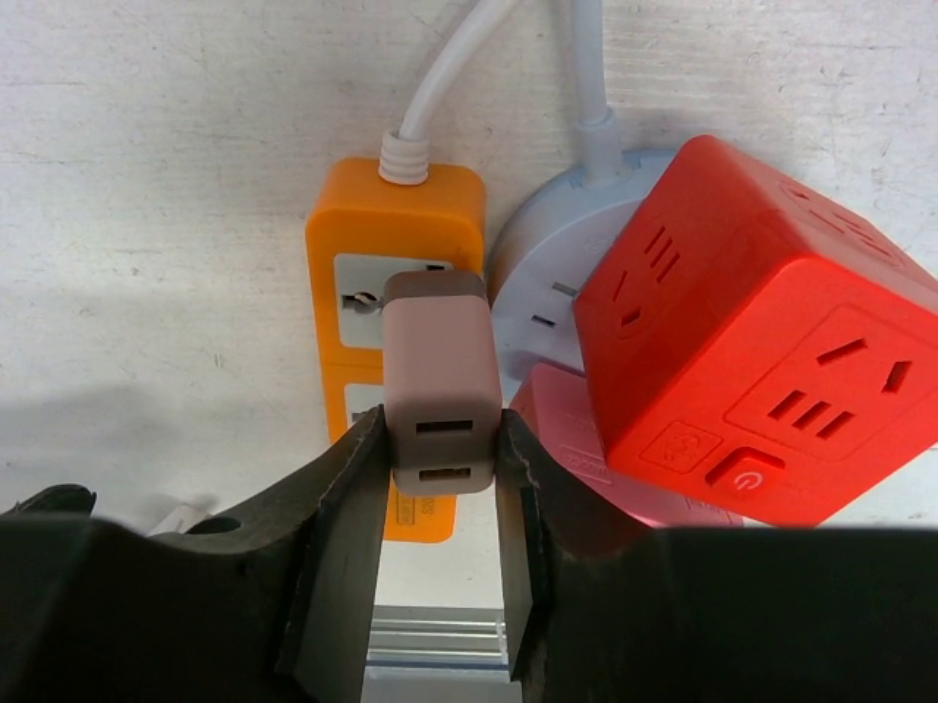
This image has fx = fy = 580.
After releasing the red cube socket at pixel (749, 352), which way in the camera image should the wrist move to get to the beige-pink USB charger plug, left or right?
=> left
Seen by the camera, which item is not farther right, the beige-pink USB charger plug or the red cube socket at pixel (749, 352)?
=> the beige-pink USB charger plug
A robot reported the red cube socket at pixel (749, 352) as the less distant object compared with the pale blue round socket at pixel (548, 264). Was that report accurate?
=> yes
